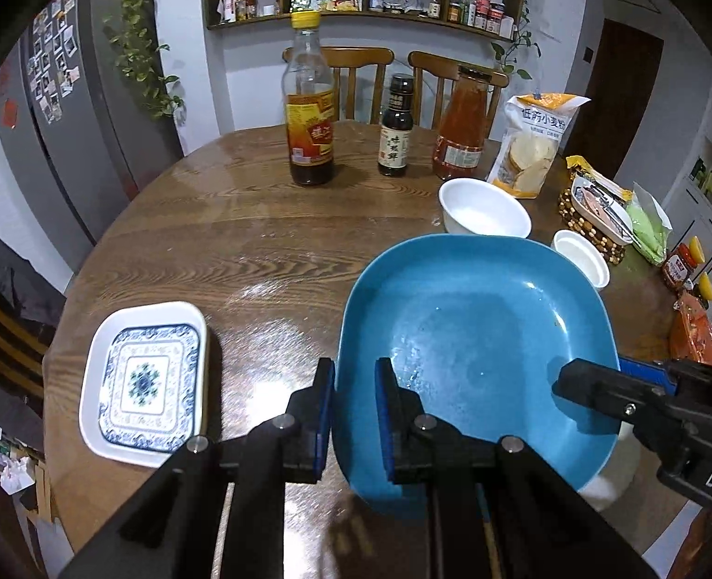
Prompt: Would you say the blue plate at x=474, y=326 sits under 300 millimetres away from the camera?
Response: yep

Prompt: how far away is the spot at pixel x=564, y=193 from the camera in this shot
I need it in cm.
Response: about 39.4 centimetres

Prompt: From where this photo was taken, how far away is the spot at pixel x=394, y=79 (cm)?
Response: about 29.1 centimetres

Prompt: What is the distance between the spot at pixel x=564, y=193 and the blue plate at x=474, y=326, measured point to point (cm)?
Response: about 45.6 centimetres

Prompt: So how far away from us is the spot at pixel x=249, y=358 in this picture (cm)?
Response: about 22.9 centimetres

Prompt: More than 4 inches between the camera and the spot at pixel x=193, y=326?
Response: yep

